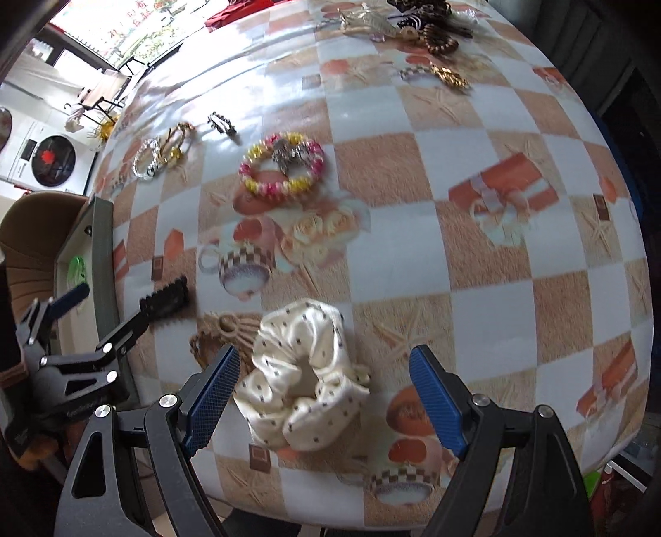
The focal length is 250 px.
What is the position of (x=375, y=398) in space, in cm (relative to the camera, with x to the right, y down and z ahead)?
(3.5, 7.9, 15.6)

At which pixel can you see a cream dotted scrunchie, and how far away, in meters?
[302, 380], 0.151 meters

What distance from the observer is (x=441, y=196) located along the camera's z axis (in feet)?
0.53

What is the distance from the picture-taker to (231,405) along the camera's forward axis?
7.18 inches

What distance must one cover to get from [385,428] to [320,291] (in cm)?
10.7

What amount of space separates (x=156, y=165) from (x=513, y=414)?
385 millimetres

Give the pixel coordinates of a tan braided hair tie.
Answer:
(218, 330)

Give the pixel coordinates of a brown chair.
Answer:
(29, 240)

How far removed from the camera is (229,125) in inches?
8.31

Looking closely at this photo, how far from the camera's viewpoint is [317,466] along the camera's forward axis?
0.15m

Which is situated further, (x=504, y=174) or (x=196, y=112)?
(x=196, y=112)

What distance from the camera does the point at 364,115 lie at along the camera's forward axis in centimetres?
18.3

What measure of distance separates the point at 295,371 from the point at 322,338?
0.088 ft

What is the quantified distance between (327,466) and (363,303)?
0.13m

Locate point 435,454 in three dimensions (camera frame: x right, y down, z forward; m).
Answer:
(0.078, 0.121, 0.136)

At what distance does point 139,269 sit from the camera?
232 millimetres

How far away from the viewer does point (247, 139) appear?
0.691 ft

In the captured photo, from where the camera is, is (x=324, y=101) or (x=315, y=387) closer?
(x=315, y=387)

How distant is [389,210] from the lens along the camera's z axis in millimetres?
169
